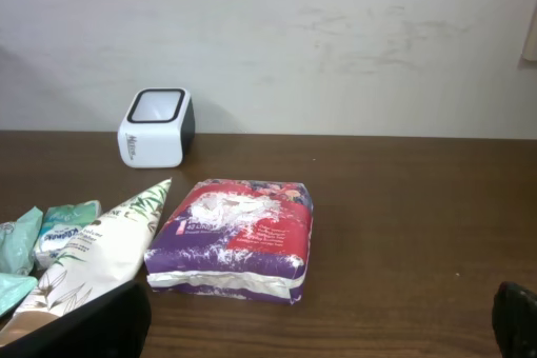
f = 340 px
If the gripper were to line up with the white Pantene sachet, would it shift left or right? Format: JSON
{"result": "left"}
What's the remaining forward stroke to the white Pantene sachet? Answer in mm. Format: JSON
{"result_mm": 161}
